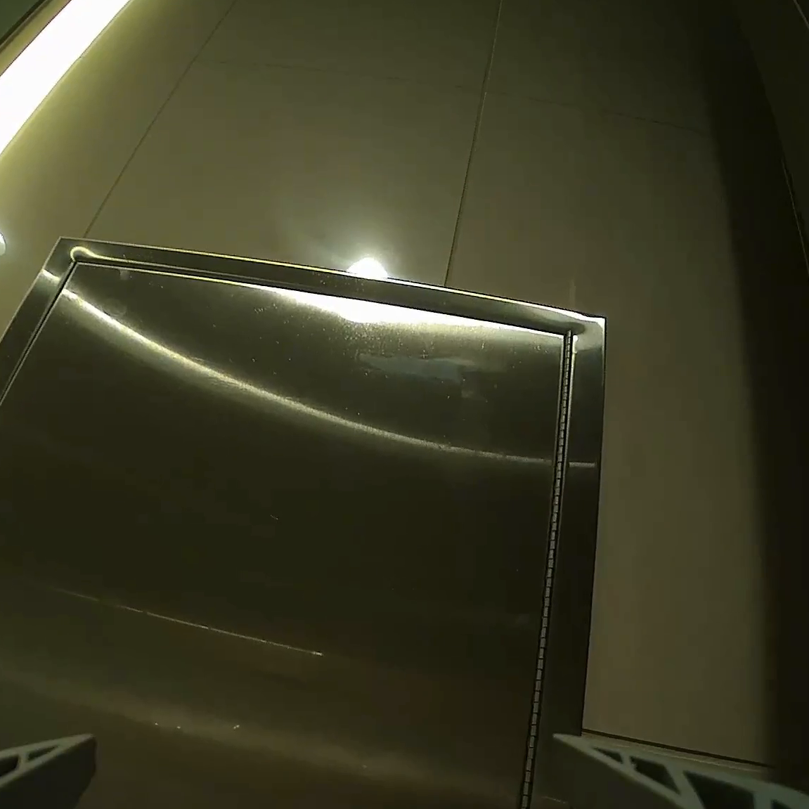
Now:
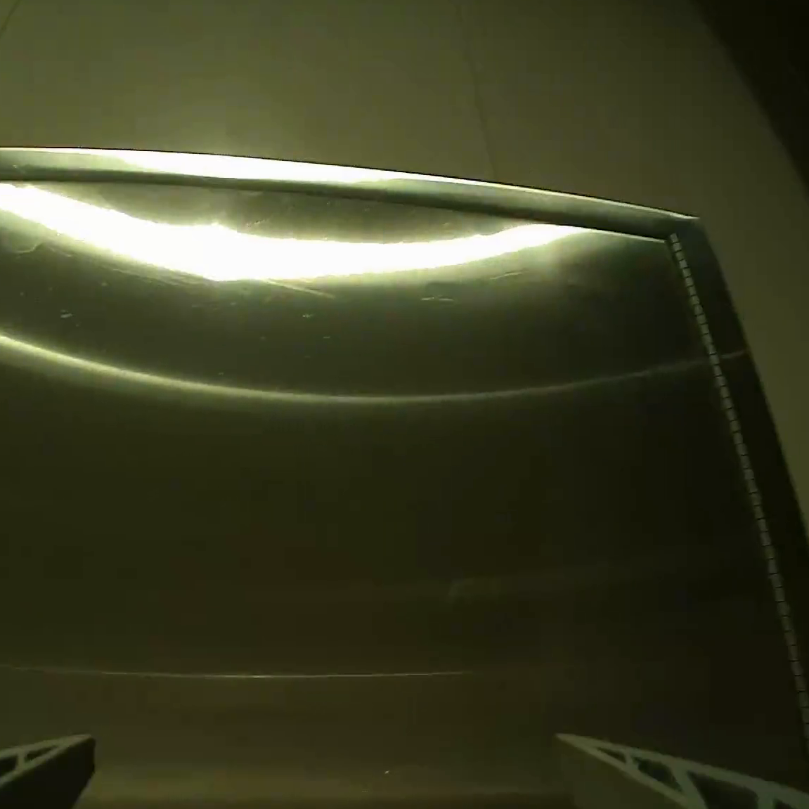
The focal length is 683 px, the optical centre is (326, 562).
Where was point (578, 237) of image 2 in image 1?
[489, 330]
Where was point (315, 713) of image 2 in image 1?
[205, 600]
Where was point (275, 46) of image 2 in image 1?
[319, 170]
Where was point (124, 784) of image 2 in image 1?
[95, 615]
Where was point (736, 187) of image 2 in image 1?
[661, 290]
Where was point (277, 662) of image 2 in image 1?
[193, 569]
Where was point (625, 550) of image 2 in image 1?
[435, 543]
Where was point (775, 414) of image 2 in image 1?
[607, 470]
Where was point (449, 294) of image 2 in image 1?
[374, 364]
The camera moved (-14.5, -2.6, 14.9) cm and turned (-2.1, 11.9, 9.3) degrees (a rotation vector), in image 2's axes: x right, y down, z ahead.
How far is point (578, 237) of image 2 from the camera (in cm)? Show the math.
In image 1: (489, 330)
Lens distortion: too large to triangulate
Depth by eye ≈ 34.2 cm
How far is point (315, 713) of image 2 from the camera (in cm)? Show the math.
In image 1: (205, 600)
Lens distortion: small
Without the rotation = (205, 600) rotated by (2.1, -11.9, -9.3) degrees = (58, 609)
Shift in x = 58 - 315 = -257 px
Pixels from centre = 58 - 326 = -268 px
Depth = (focal length · move right - pixels from centre · move ahead) / shift = (683 · (-14.5) - (-268) · 14.9) / (-257) = (-9903.5 - (-3993.2)) / (-257) = -5910.3 / (-257) = 23.0 cm
